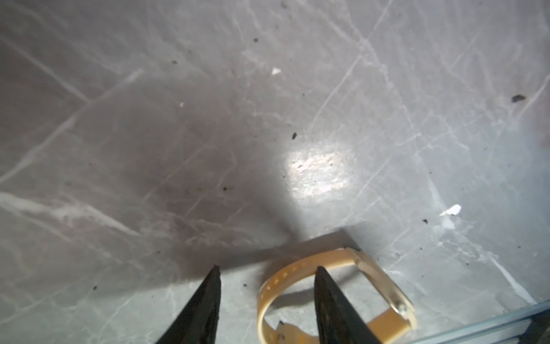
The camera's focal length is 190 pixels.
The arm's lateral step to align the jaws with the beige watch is 4.2 cm right.
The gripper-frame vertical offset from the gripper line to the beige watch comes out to 0.2 cm up.
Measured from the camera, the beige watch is 10.4 cm away.
